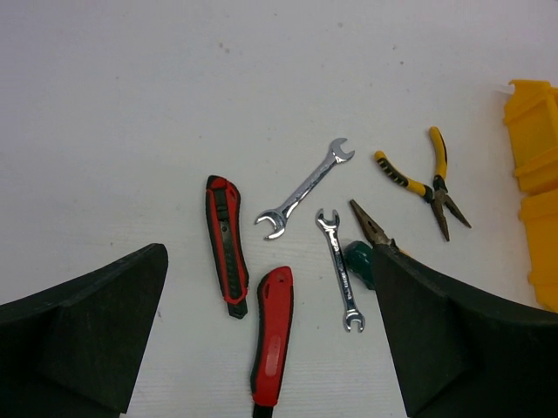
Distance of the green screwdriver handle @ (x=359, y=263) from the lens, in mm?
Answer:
382 millimetres
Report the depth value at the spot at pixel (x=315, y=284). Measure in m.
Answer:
0.393 metres
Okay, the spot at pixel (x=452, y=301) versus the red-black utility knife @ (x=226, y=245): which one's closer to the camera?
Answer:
the spot at pixel (x=452, y=301)
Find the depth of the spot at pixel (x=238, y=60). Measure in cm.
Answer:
44.8 centimetres
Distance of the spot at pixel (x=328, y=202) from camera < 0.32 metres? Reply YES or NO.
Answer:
NO
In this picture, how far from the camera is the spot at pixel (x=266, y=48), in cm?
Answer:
46.3 centimetres
